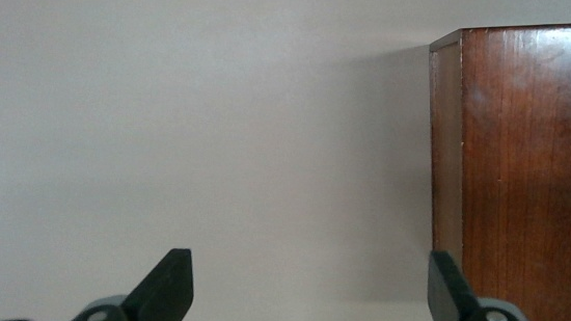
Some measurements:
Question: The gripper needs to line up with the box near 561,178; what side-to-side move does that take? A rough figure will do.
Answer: right 9 inches

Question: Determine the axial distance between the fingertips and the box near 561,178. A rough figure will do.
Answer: 9 inches

